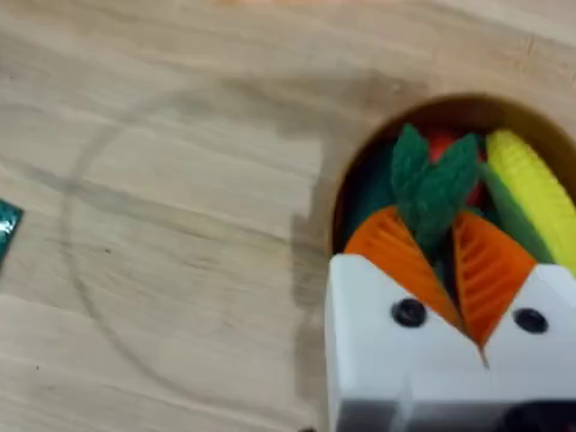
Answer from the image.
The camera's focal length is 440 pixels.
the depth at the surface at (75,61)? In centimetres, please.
30.7 cm
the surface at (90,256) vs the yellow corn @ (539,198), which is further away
The surface at (90,256)
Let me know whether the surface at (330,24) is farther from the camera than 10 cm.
Yep
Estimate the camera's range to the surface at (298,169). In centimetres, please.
30.6 cm
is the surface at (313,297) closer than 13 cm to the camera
Nope
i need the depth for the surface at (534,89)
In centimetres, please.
30.0 cm
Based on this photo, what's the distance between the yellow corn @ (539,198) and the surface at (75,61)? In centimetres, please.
30.3 cm
